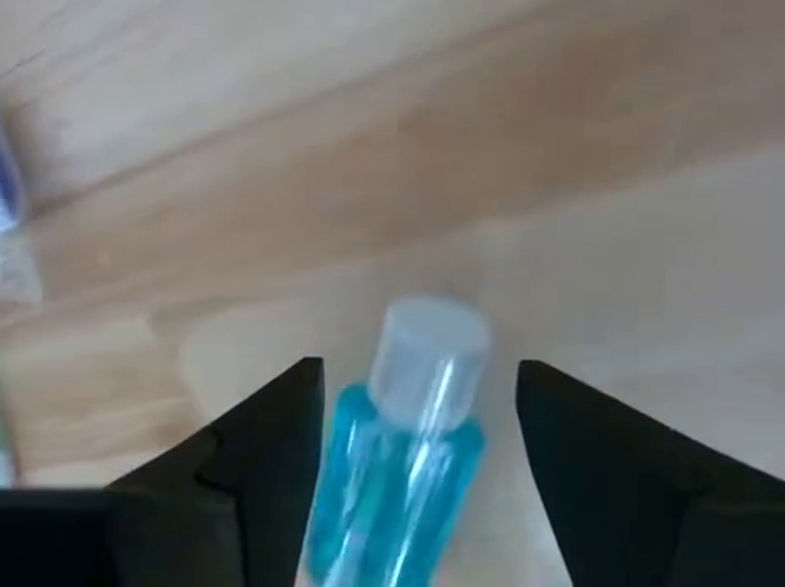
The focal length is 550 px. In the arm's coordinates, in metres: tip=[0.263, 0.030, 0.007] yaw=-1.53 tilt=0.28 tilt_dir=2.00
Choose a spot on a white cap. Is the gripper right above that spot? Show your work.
White cap: at (434, 347)
Spot straight below the gripper: (428, 359)
Error right in the image: about 0.001 m
Error up in the image: about 0.002 m
Image right, in the arm's axes = (cos(yaw), sin(yaw)) = (cos(-1.53), sin(-1.53)) = (0.041, -0.999)
Image up, in the arm's axes = (-sin(yaw), cos(yaw)) = (0.999, 0.041)
Move = error right * image right + error up * image up = 0.001 * (0.041, -0.999) + 0.002 * (0.999, 0.041) = (0.002, -0.001) m
New position = tip + move = (0.263, 0.030) + (0.002, -0.001) = (0.265, 0.029) m
Distance to move = sqrt(0.002^2 + (-0.001)^2) = 0.002 m
Lined up (within 0.02 m)? 0.002 < 0.02, so yes
